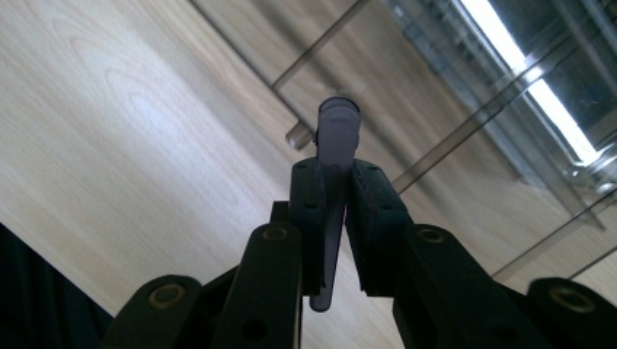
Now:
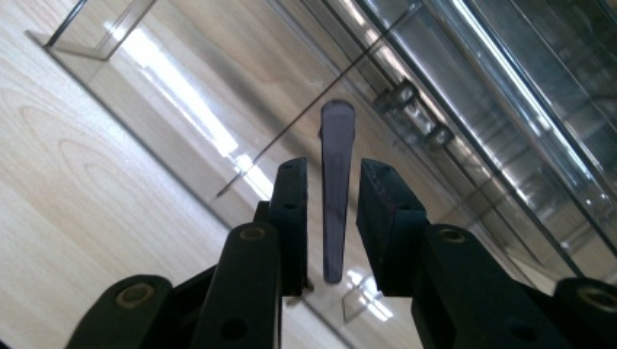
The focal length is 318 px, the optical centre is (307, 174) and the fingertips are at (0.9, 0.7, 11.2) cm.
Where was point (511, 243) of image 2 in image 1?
[525, 177]
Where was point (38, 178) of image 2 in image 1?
[86, 106]
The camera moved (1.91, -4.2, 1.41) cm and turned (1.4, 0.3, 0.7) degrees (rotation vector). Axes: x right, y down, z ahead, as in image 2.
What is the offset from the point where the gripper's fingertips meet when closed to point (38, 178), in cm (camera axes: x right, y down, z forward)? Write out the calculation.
Match in image 1: (86, 106)
Lens distortion: small
Without the rotation = (86, 106) rotated by (-1.4, -0.3, -0.7) degrees = (84, 117)
Shift in y = 117 − 178 = -61 px
Pixels from centre = 117 − 174 = -57 px
Depth = (focal length × move down − pixels from centre × move ahead) ÷ shift = (318 × (-4.2) − (-57) × 1.41) ÷ (-61) = (-1335.6 − (-80.37)) ÷ (-61) = -1255.23 ÷ (-61) = 20.6 cm
Right of the camera ≈ -17.7 cm
Down from the camera ≈ 0.3 cm
Offset = (right, down, depth) − fingertips = (-17.7, 0.3, 20.6) − (0.9, 0.7, 11.2) = (-18.6, -0.4, 9.4) cm
Between the fingers? no
